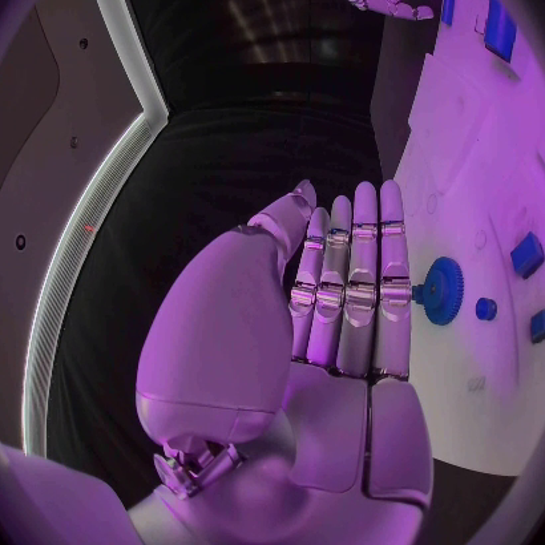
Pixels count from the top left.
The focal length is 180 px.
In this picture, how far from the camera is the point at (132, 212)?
Looks like 864 millimeters.

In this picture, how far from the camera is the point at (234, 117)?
Looks like 1027 millimeters.

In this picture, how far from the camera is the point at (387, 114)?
Looks like 387 millimeters.

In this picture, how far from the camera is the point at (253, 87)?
Looks like 1008 millimeters.

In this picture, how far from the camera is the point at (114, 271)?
Looks like 743 millimeters.

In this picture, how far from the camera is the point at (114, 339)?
Looks like 628 millimeters.

